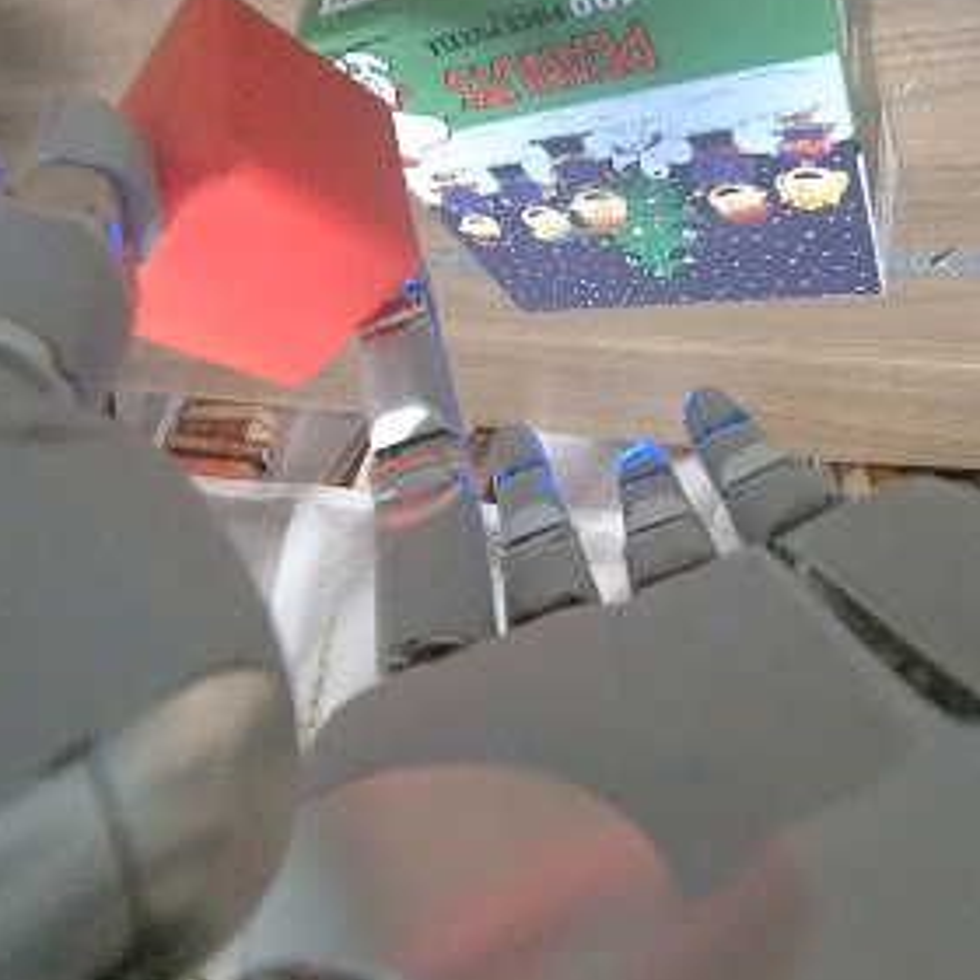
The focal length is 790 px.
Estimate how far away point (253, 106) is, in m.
0.132
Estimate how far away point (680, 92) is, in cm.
21.5
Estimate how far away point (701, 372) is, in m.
0.496
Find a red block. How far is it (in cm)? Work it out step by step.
Location: (288, 232)
Endpoints: (161, 341), (337, 76)
Size in the image = √((337 - 161)² + (341 - 76)²) = 318 px
True size ≈ 5.8 cm
Depth = focal length × true size / size in the image = 790 × 5.8 / 318 = 14.4 cm
